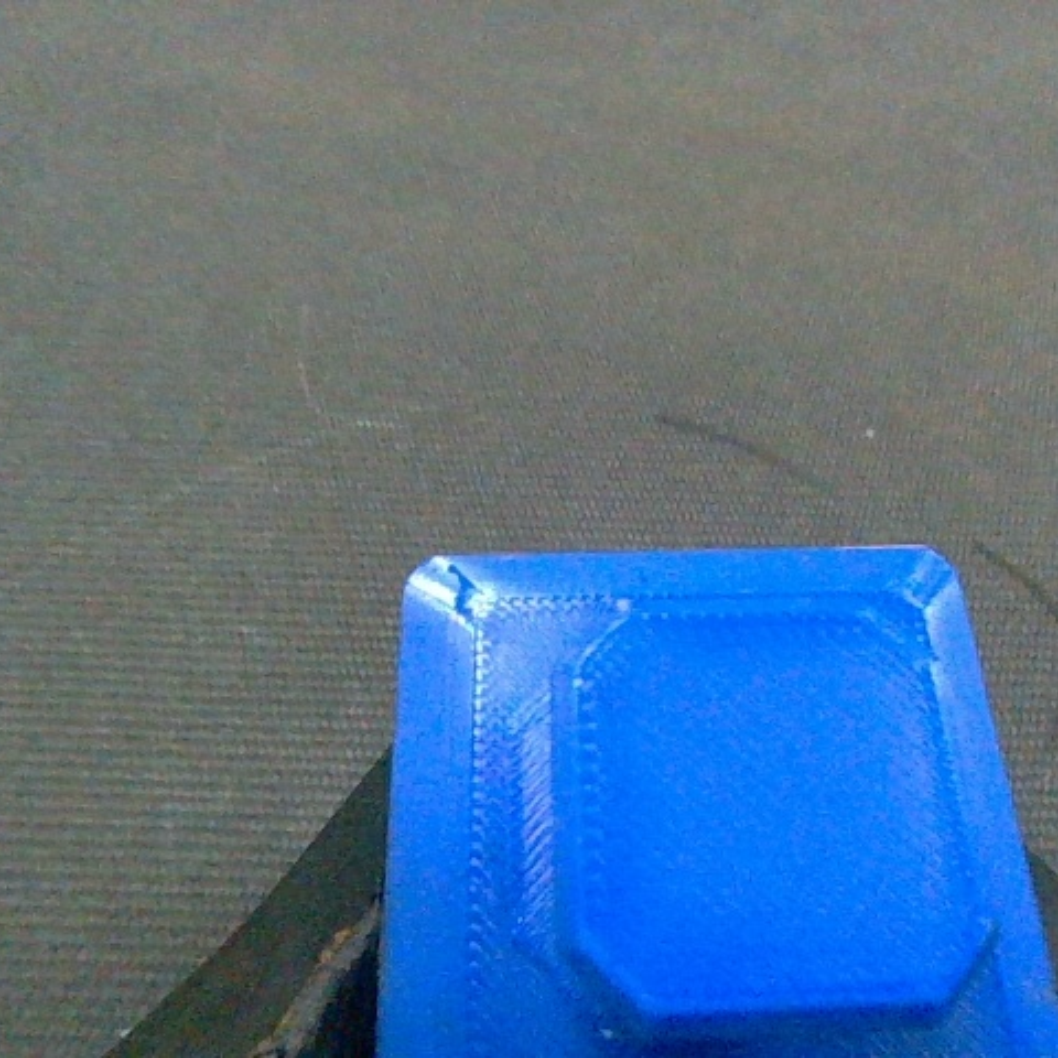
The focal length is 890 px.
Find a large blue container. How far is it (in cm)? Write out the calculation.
Location: (699, 803)
Endpoints: (393, 802), (1010, 802)
Span in the image = 1010 − 393 = 617 px
True span ≈ 4.5 cm
Distance = focal length × true span / span in the image = 890 × 4.5 / 617 = 6.5 cm
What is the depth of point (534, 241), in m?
0.228
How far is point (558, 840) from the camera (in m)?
0.061
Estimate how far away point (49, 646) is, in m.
0.160
